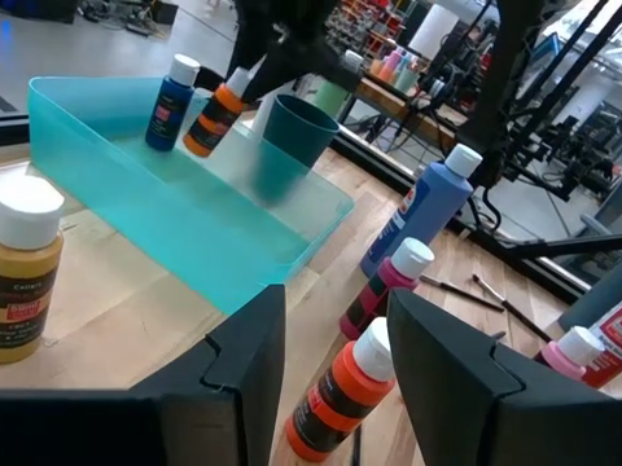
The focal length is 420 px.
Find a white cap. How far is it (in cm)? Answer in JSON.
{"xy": [27, 202], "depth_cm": 18.5}
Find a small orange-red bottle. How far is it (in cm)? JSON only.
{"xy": [355, 382], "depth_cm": 22.7}
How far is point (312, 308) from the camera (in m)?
0.389
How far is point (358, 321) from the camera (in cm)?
36.6
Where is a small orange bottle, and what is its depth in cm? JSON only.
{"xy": [211, 124], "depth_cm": 43.3}
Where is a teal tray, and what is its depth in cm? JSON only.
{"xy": [232, 214], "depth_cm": 45.7}
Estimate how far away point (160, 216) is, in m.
0.325
